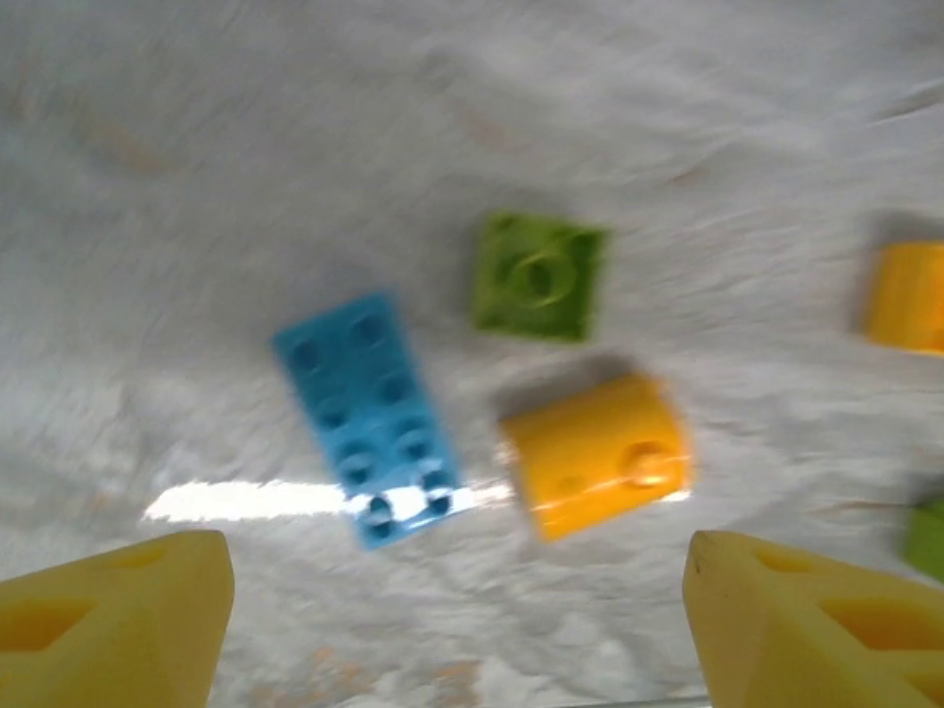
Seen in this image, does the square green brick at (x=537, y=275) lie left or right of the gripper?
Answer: Right.
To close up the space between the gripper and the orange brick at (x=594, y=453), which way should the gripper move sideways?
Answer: Right.
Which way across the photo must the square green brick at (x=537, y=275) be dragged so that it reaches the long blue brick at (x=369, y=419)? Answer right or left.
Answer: Left.
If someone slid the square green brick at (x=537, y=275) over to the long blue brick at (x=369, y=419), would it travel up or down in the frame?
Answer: Down.
